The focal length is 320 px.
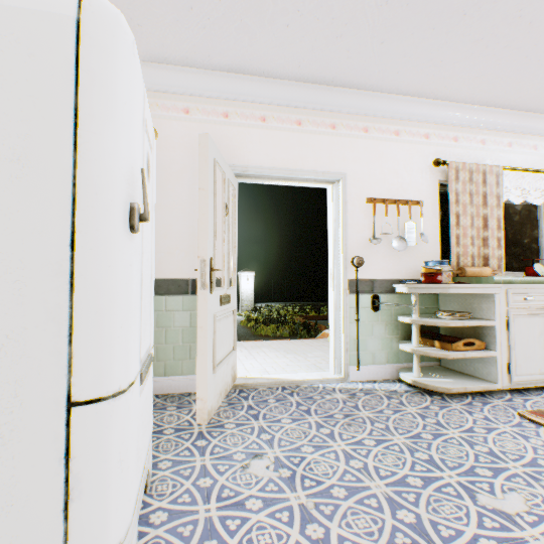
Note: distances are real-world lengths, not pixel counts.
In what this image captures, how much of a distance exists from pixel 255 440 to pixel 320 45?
3310 mm

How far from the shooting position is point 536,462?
2.02 m

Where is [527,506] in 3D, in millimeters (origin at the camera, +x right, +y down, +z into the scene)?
(1213, 1118, 1626)

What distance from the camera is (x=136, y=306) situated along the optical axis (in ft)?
3.76

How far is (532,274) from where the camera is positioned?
4090 millimetres

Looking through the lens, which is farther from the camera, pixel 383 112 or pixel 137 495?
pixel 383 112

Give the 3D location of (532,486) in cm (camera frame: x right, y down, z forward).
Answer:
(136, 112, 179)

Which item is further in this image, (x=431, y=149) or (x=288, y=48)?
(x=431, y=149)

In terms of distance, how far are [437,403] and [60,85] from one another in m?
3.40

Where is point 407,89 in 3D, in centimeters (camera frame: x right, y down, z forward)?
(148, -201, 363)

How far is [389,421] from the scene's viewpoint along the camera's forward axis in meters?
2.56

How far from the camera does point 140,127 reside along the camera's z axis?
3.95ft

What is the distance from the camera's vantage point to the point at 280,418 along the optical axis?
2.56 meters

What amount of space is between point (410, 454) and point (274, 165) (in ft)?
9.19

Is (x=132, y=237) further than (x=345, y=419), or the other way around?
(x=345, y=419)

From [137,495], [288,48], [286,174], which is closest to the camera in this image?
[137,495]

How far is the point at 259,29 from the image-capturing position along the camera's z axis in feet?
8.87

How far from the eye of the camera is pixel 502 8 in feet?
8.57

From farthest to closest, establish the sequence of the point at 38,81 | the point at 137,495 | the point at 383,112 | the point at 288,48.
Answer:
the point at 383,112 → the point at 288,48 → the point at 137,495 → the point at 38,81

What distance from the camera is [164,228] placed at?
314cm

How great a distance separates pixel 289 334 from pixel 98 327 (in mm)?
9813

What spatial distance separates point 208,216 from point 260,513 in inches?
70.4

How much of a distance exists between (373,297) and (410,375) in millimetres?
877
